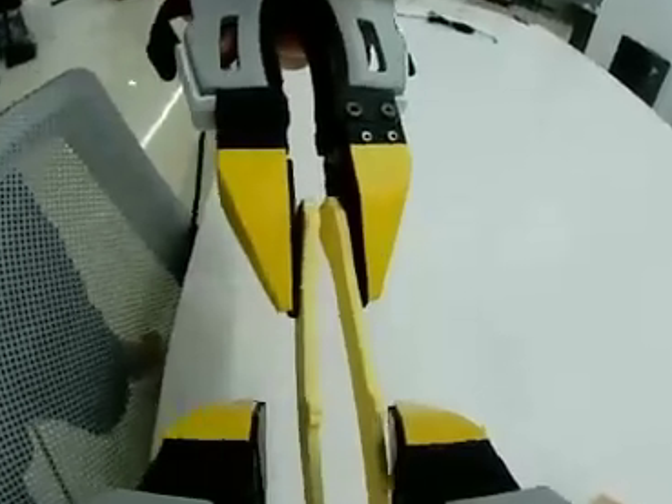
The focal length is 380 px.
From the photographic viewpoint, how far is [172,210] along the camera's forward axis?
0.299 meters

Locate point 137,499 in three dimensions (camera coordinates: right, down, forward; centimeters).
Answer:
(-3.7, 4.7, 5.4)

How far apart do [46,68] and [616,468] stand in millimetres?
3750

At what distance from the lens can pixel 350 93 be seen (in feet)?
0.395

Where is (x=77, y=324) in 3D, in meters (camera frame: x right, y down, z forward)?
(-0.169, 0.050, 0.209)

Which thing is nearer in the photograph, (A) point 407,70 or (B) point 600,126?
(A) point 407,70

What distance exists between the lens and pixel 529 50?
96.5 centimetres

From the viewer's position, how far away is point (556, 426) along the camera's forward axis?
0.223 meters

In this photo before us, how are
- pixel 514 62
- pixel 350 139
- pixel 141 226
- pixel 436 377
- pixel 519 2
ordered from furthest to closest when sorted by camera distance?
pixel 519 2 → pixel 514 62 → pixel 141 226 → pixel 436 377 → pixel 350 139

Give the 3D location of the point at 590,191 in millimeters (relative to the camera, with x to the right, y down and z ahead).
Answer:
(350, -79, 439)

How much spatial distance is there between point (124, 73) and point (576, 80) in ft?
8.791

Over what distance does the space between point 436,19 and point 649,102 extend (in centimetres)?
196.4

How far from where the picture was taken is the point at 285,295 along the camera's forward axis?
0.108 meters

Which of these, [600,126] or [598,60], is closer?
[600,126]

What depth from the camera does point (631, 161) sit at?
0.549 meters

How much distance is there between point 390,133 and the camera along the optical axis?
119 millimetres

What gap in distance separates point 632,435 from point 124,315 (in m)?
0.406

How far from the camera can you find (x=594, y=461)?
0.203 metres

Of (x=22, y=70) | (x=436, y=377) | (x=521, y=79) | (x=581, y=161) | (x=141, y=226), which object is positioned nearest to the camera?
(x=436, y=377)

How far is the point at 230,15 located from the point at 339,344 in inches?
8.14

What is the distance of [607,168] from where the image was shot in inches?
19.72

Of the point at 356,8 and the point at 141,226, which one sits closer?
the point at 356,8

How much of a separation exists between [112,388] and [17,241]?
0.117 metres
